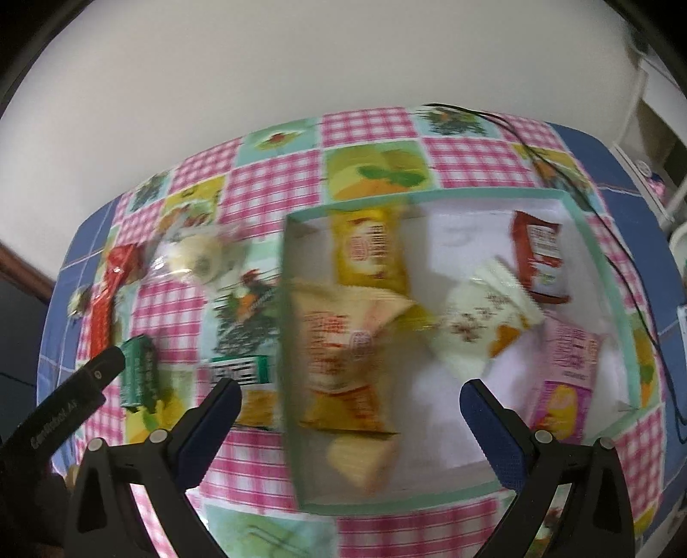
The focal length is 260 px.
1. Say which is nearer to the lens: pixel (434, 216) or the cream pack @ (485, 322).
The cream pack @ (485, 322) sits closer.
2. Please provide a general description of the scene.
A table covered with a pink-and-white checked cloth with fruit and floral pictures stands against a pale wall. A shallow tray with a pale green rim holds several colourful packs, and further items lie on the cloth to its left. Black gripper parts are visible in the foreground, and a dark cable runs along the right side of the table.
3. I need to know which of pixel (356, 164) and the dark red pack @ (542, 259) is farther from the camera.
Looks like pixel (356, 164).
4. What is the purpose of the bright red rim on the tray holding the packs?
The rim of the tray is pale green, not bright red.
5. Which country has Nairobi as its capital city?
Kenya
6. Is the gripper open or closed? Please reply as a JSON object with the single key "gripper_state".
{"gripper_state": "open"}
7. For this image, determine the depth of the beige-and-orange pack @ (343, 343).
The depth is 0.133 metres.
